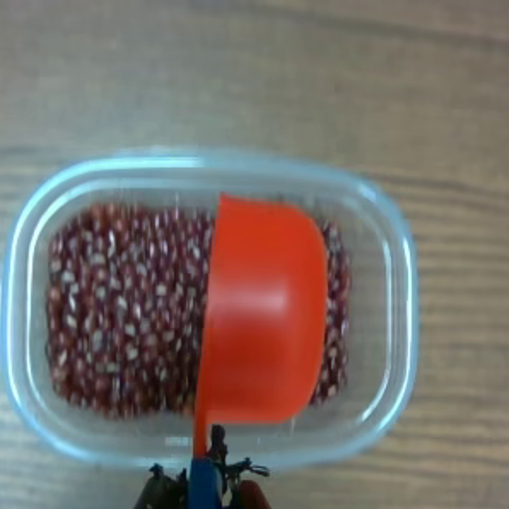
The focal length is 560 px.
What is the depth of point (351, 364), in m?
0.249
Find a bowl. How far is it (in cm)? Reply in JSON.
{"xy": [159, 178], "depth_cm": 21.2}
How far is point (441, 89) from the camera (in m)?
0.304
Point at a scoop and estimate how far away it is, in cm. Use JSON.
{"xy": [269, 267], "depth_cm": 12.9}
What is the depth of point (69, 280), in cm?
22.1
